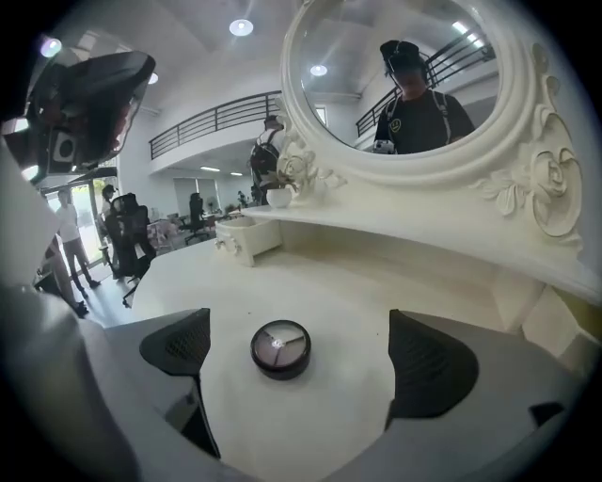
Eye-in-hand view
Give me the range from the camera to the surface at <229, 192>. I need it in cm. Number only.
422.1
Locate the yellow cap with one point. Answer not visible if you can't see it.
not visible
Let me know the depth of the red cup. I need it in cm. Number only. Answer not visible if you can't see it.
not visible
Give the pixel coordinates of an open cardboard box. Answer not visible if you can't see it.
not visible
